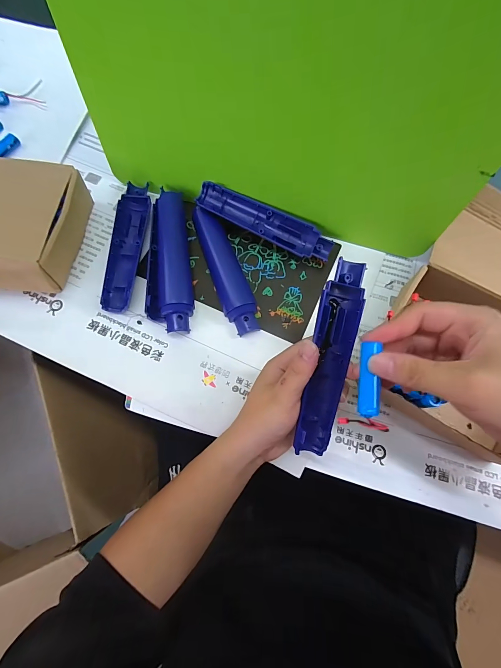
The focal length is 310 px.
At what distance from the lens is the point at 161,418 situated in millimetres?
327

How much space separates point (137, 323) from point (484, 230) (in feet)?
1.447

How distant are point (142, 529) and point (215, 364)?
167mm

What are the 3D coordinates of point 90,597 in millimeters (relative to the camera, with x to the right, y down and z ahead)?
(-138, 229, 268)

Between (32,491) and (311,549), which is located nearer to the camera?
(311,549)

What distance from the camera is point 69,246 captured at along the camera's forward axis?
0.358 meters

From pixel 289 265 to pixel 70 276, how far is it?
0.261 metres

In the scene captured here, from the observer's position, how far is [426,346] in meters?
0.225

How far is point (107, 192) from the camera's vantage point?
0.403 m

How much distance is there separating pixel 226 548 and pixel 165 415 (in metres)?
0.187

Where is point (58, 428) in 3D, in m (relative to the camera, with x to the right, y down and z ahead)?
(-0.273, 0.135, 0.442)

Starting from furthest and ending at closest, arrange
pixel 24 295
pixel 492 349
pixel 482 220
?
pixel 482 220 > pixel 24 295 > pixel 492 349

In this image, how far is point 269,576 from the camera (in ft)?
1.215

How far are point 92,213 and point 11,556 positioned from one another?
26.91 inches

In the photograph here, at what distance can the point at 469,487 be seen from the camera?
30.8cm

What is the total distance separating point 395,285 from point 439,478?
0.214 metres

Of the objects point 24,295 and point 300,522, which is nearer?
point 24,295

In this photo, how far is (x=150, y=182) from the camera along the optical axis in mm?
389

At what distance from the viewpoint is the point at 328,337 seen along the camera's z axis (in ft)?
0.923

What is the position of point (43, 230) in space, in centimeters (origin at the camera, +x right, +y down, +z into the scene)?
(-20.8, -10.4, 31.4)

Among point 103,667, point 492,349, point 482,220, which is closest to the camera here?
point 492,349

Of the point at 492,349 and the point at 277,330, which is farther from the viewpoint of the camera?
the point at 277,330

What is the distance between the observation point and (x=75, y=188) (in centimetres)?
34.7
